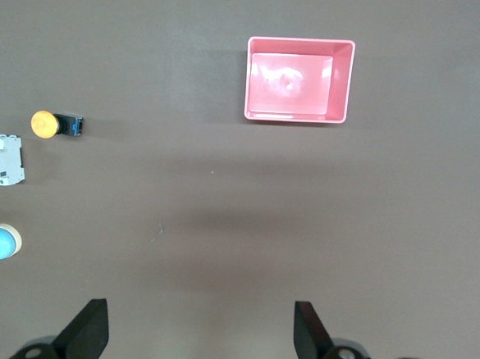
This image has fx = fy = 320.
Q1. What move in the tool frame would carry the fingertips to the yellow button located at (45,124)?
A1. In the tool frame, the offset from the fingertips to the yellow button located at (45,124) is 24.4 cm to the left, 12.4 cm up and 30.7 cm forward.

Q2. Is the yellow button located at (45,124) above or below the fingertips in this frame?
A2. In the frame, the yellow button located at (45,124) is above the fingertips.

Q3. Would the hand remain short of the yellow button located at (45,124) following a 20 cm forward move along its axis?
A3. Yes.

